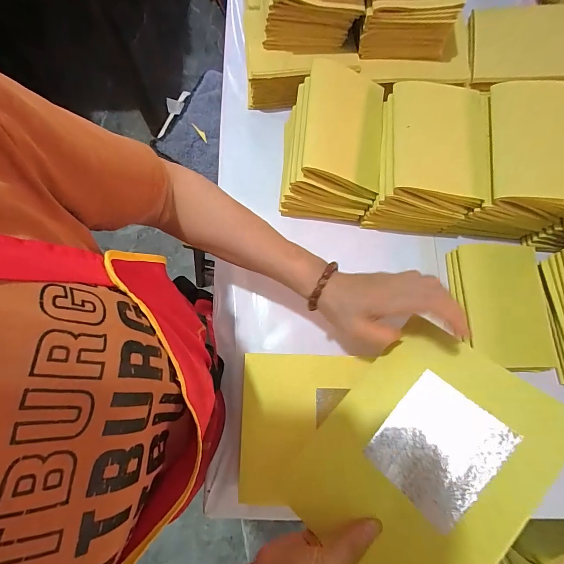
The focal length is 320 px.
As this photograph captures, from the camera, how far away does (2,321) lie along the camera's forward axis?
0.453 feet

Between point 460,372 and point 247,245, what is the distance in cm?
24.0

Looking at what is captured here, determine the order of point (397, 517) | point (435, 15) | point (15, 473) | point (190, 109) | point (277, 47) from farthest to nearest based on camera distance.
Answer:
point (190, 109)
point (277, 47)
point (435, 15)
point (397, 517)
point (15, 473)

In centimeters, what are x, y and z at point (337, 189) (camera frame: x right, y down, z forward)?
(7.3, -12.0, 42.3)

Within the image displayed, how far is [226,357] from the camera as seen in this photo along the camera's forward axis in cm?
43.1

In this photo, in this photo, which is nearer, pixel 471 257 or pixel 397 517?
pixel 397 517

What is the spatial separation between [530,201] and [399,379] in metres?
0.266

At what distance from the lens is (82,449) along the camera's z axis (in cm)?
15.7

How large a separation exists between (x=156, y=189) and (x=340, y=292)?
0.618 ft

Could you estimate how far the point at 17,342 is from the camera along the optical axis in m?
0.141

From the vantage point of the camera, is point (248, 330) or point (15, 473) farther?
point (248, 330)

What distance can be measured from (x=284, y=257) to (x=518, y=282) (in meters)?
0.334

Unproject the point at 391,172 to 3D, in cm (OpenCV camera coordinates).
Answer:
(17.7, -17.7, 52.4)

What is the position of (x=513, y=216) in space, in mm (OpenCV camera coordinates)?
(299, -85, 420)

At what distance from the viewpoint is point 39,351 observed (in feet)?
0.481

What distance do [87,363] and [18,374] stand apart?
27mm

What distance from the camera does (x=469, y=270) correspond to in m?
0.456

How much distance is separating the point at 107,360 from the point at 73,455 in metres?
0.045

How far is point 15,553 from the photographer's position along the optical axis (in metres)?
0.134

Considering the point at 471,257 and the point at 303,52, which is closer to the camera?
the point at 471,257

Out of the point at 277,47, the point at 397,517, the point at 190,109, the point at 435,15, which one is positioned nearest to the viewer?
the point at 397,517

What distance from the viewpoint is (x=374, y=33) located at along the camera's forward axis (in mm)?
453

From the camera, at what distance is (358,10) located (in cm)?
43.1
